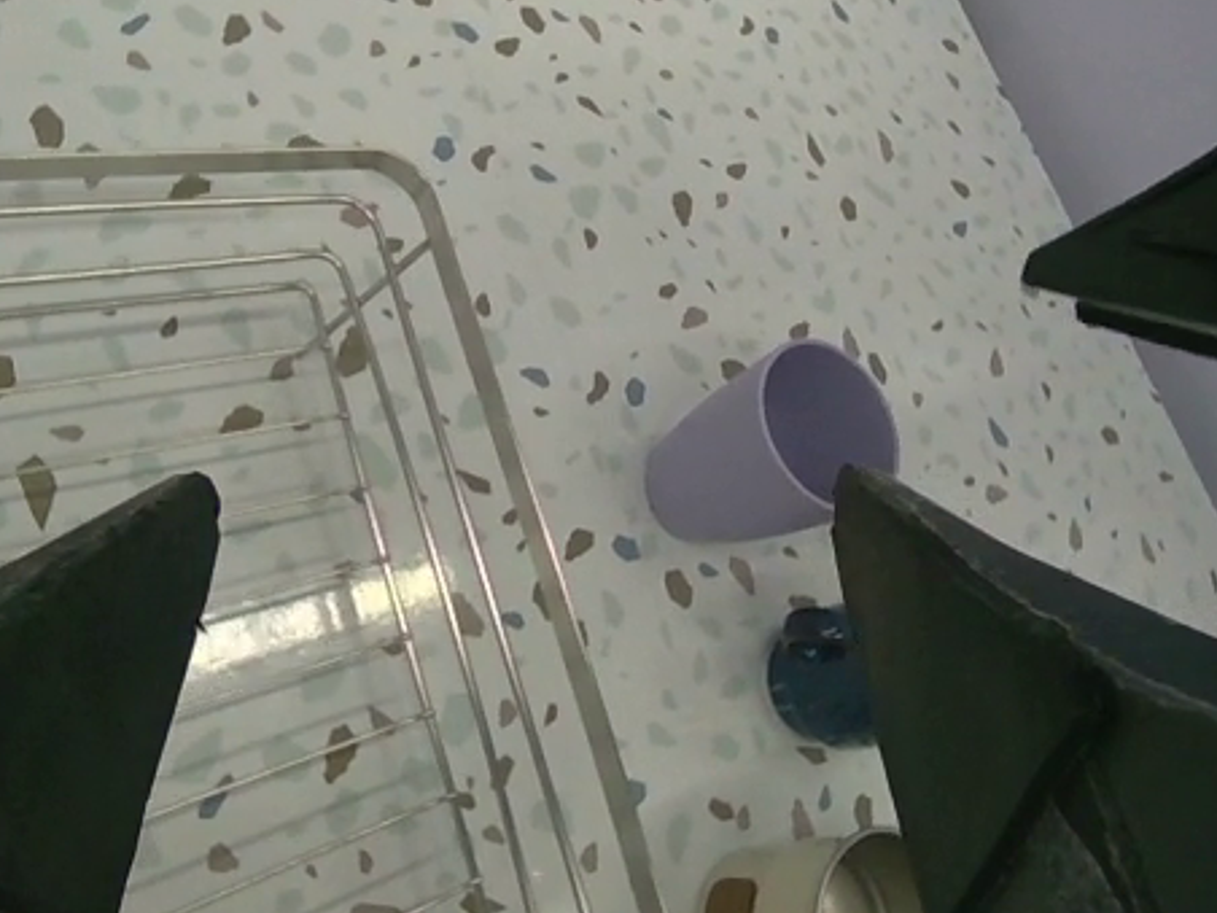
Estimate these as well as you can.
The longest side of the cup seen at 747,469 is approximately 118 mm.
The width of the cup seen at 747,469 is 71 mm.
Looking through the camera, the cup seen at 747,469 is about 439 mm away.
